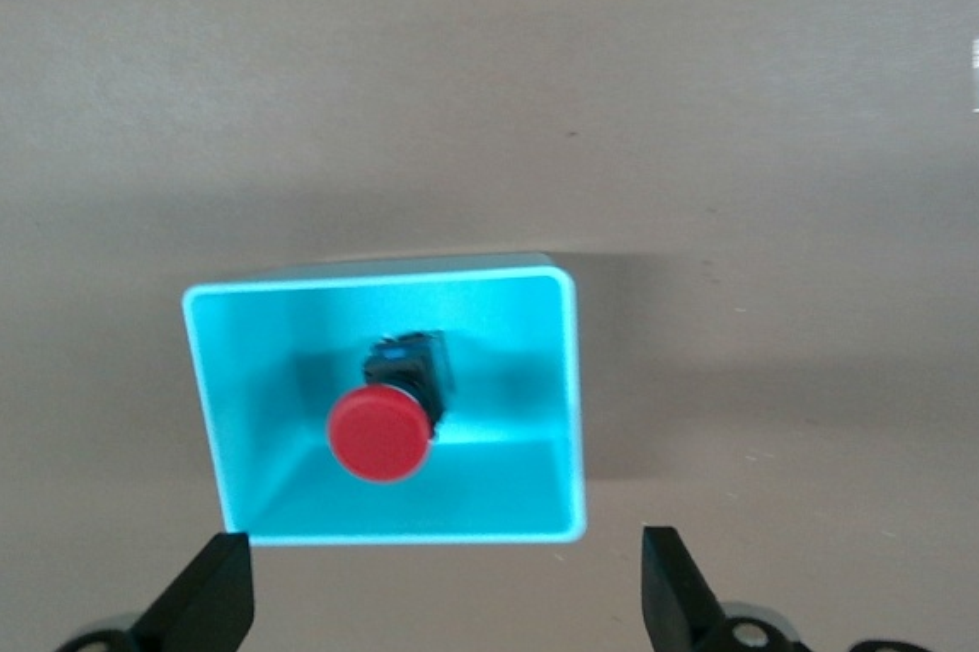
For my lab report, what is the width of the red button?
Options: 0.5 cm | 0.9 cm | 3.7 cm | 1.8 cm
3.7 cm
